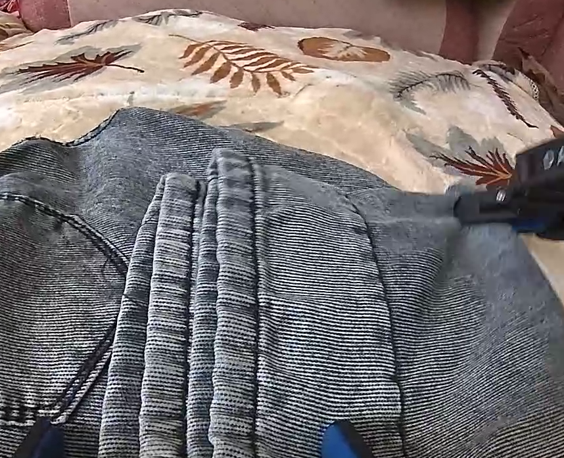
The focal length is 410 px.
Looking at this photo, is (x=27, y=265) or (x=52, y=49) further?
(x=52, y=49)

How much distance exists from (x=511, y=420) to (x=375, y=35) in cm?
64.1

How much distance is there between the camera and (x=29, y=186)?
6.40 inches

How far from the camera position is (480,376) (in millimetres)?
136

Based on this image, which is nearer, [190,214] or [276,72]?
[190,214]

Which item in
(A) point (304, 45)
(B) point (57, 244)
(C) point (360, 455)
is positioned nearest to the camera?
(C) point (360, 455)

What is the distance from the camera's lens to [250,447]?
0.096 meters

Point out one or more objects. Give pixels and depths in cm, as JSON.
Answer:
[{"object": "leaf-print blanket", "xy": [256, 59], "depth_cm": 36.5}]

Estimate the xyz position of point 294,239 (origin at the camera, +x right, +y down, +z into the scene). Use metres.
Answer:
(0.005, 0.004, 0.158)

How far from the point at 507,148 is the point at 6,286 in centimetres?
42.3

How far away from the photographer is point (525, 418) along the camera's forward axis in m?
0.123

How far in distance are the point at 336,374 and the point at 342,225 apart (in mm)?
70

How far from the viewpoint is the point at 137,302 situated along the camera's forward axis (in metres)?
0.127

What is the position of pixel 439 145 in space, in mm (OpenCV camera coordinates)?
(132, -74, 316)

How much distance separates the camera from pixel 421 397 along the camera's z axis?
0.409ft

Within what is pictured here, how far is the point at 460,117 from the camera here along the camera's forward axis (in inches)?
14.99

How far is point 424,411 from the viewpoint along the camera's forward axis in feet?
0.398

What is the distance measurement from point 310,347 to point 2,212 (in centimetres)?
13.0
